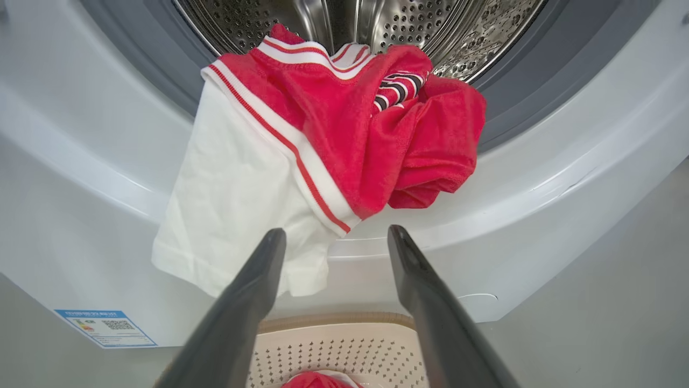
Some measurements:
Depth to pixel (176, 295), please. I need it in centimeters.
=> It's roughly 25.2cm from the lens.
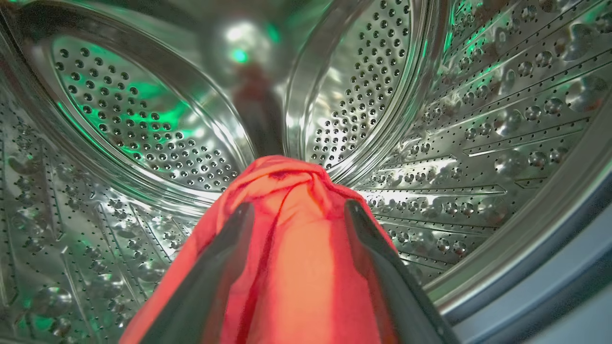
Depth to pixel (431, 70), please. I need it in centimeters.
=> It's roughly 27.7cm from the lens.
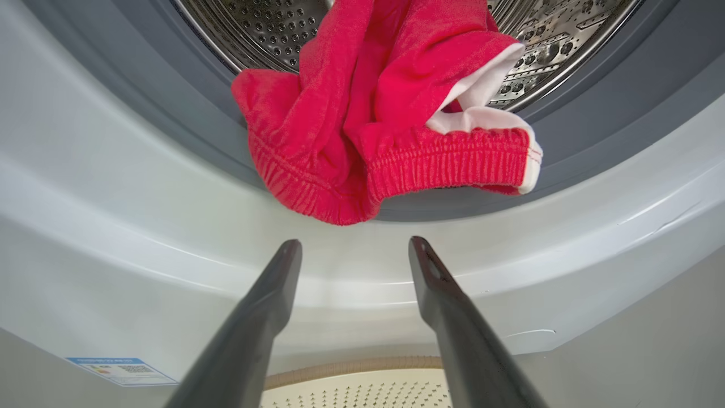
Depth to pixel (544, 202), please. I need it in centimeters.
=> It's roughly 16.3cm from the lens.
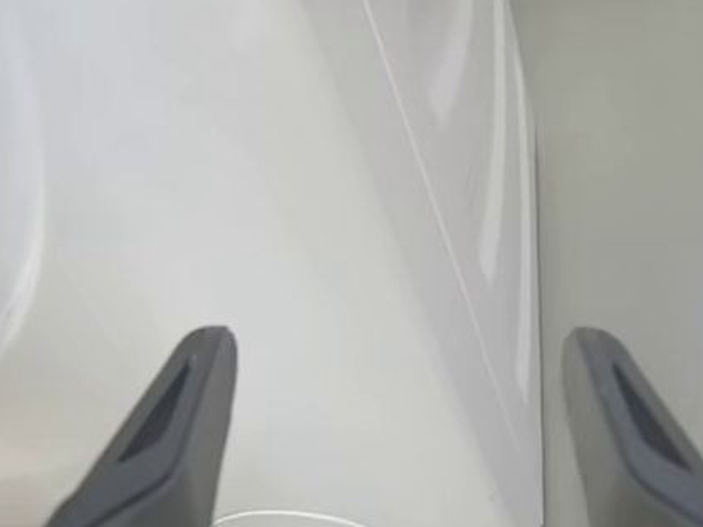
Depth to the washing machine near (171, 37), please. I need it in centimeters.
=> It's roughly 18.5cm from the lens.
